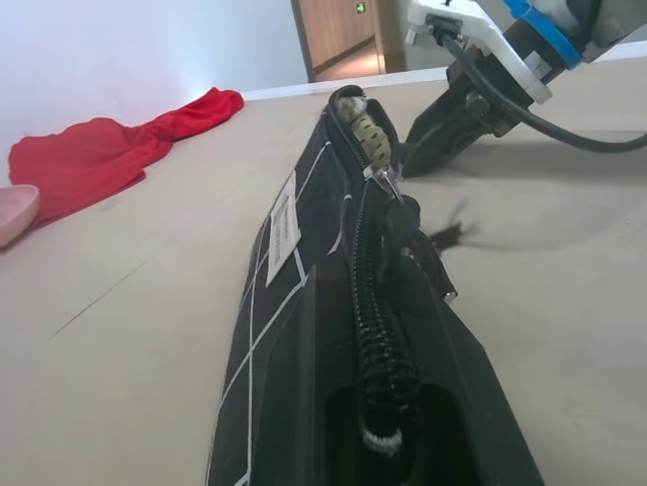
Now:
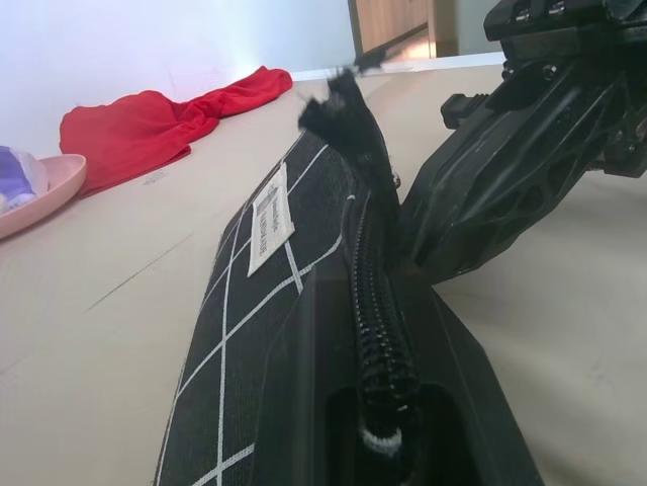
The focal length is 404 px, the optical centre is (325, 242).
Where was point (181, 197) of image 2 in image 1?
[141, 221]
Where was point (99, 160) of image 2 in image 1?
[52, 189]
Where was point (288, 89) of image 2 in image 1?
[240, 109]
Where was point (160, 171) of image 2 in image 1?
[116, 197]
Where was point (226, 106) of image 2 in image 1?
[179, 129]
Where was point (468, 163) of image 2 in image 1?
moved
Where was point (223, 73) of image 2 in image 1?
[174, 96]
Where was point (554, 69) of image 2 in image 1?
moved
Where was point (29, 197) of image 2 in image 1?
out of view
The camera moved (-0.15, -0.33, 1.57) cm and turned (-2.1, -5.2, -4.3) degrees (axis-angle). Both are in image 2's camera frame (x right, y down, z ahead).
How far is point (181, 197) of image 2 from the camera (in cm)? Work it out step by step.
In image 1: (141, 221)
Lens distortion: small
Corrected for the turn = (141, 221) rotated by (2.1, 5.2, 4.3) degrees = (186, 195)
Disparity in x = 186 - 181 = 5 px, too small to triangulate
Depth by eye ≈ 40.2 cm
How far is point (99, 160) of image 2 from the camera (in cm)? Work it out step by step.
In image 1: (52, 189)
Lens distortion: small
Corrected for the turn = (52, 189) rotated by (2.1, 5.2, 4.3) degrees = (106, 159)
Disparity in x = 106 - 99 = 7 px, too small to triangulate
Depth by eye ≈ 52.1 cm
